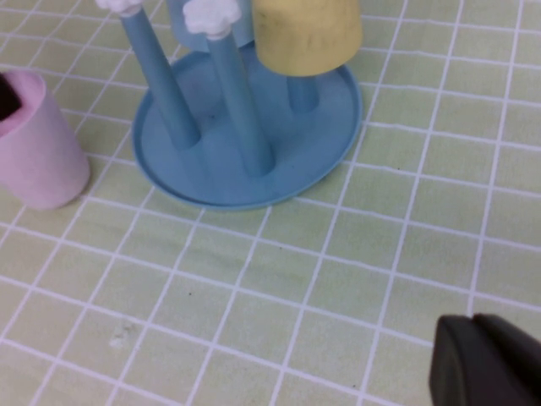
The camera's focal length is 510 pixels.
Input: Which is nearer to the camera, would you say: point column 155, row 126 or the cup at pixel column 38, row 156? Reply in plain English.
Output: Measured from the camera, the closer of point column 155, row 126 and the cup at pixel column 38, row 156 is the cup at pixel column 38, row 156.
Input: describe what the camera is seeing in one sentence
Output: A blue round-based rack with upright posts holding cups stands on a pale green tiled surface, with a pink cup to its left and dark gripper parts at the edges.
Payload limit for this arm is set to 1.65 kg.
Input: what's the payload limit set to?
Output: 1.65 kg
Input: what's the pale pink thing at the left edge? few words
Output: A pink cup
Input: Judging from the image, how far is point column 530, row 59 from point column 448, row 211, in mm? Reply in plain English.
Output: Straight-line distance, point column 530, row 59 to point column 448, row 211: 170 mm.
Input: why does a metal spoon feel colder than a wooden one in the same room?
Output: Metal conducts heat away from your hand faster than wood does.
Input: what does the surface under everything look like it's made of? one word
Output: Tile
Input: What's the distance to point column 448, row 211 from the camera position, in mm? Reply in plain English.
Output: Point column 448, row 211 sits 377 mm from the camera.
